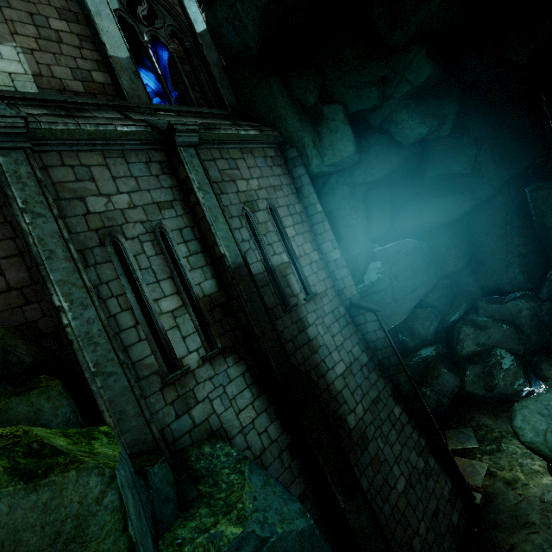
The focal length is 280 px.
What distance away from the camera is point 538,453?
493 cm

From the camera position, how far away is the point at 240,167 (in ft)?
26.1

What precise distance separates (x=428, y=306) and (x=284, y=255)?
10.9 metres

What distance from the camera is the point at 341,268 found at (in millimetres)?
9141

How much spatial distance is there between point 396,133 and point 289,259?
5746 mm

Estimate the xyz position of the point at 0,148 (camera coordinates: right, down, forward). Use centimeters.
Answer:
(-427, -197, 428)

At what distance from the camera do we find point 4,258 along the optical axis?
5195 millimetres

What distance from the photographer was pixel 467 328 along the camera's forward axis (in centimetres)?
1359

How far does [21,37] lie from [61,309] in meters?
6.77

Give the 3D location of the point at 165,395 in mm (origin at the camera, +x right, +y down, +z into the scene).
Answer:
(-2141, 2308, 5332)

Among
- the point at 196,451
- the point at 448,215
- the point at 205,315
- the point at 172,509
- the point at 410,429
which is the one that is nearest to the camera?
the point at 172,509

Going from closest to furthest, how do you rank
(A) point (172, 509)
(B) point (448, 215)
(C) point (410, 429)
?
(A) point (172, 509) < (C) point (410, 429) < (B) point (448, 215)

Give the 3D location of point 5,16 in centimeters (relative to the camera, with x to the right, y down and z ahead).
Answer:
(-607, -582, 620)

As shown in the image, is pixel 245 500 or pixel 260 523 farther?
pixel 245 500

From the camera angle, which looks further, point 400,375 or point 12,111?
point 400,375

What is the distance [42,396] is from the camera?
12.7ft

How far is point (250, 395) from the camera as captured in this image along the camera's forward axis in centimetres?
636

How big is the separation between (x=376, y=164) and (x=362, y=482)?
9942 mm

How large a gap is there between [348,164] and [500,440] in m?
12.4

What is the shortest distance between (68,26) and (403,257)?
548 inches

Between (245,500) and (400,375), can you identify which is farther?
(400,375)

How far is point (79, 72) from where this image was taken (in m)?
6.88

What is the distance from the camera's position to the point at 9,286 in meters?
5.14
